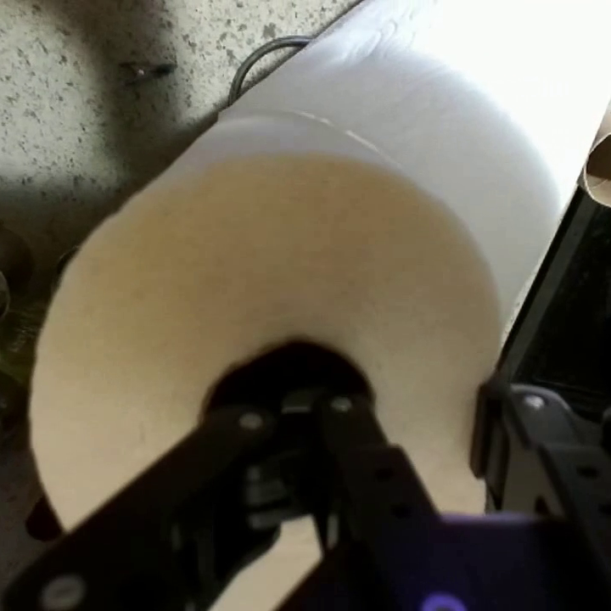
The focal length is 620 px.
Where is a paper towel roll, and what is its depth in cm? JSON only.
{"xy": [266, 251], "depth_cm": 12.6}
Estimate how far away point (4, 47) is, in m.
0.605
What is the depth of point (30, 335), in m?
0.691
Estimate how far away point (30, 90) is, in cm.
62.4
